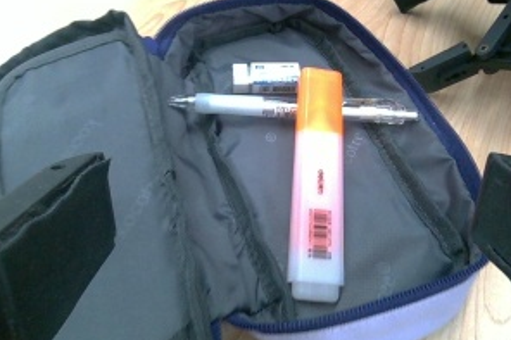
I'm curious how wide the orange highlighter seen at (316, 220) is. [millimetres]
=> That'd be about 23 mm.
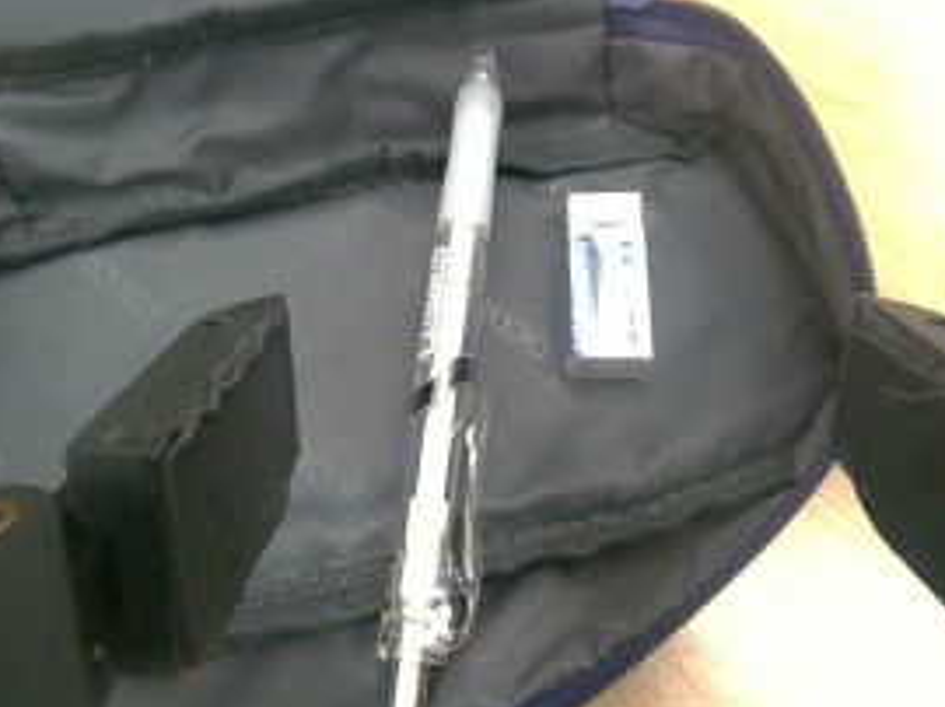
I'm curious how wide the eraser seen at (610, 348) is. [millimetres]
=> That'd be about 17 mm.
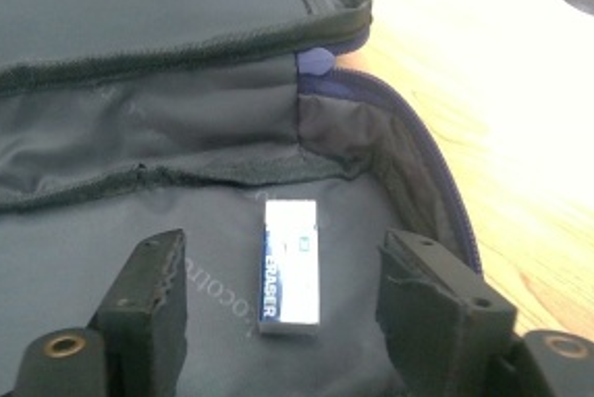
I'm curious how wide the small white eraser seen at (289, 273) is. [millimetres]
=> That'd be about 17 mm.
